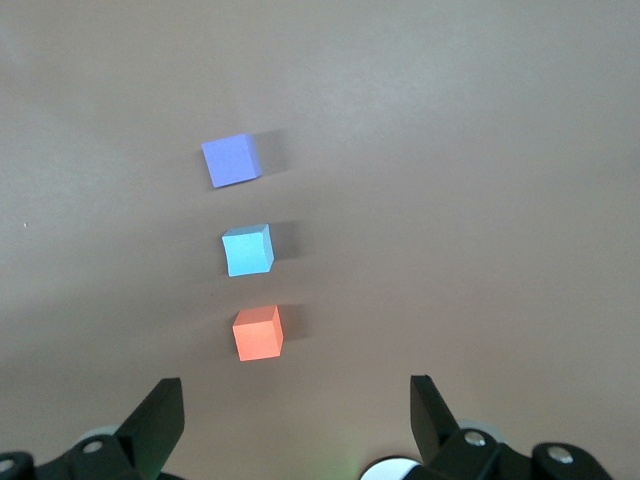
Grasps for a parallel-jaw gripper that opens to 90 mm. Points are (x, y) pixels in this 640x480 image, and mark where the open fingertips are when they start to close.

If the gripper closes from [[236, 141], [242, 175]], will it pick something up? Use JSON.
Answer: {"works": false, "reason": "too_narrow"}

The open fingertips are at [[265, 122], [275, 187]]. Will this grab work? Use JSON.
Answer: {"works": false, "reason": "misses"}

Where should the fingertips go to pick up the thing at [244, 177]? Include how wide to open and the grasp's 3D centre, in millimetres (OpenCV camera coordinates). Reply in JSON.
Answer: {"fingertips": [[219, 132], [243, 188]], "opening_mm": 82, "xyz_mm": [-126, -113, 538]}

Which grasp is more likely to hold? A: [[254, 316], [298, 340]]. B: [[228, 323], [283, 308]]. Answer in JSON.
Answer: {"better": "B", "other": "finger_hits_object"}

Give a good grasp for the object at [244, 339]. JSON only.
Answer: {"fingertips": [[232, 336], [287, 330]]}

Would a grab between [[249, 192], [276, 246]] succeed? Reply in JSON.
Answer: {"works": false, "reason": "slips"}

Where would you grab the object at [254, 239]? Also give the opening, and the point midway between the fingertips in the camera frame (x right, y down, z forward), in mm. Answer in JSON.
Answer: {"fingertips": [[224, 252], [275, 245]], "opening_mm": 77, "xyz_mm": [-106, 10, 565]}

